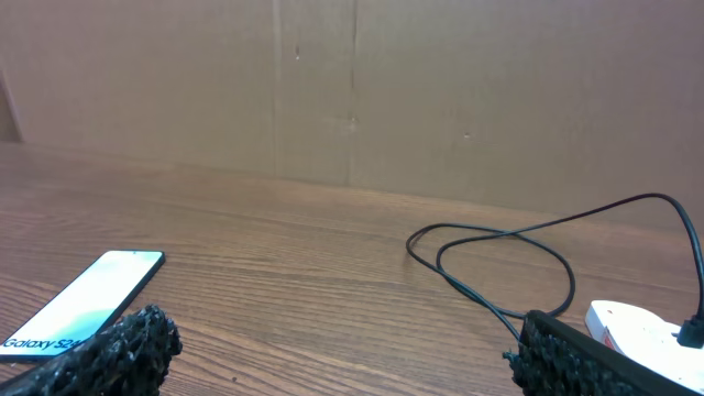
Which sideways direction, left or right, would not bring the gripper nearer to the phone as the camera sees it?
Right
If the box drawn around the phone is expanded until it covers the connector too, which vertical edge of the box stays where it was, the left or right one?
Left
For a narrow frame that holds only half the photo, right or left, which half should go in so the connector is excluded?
Left
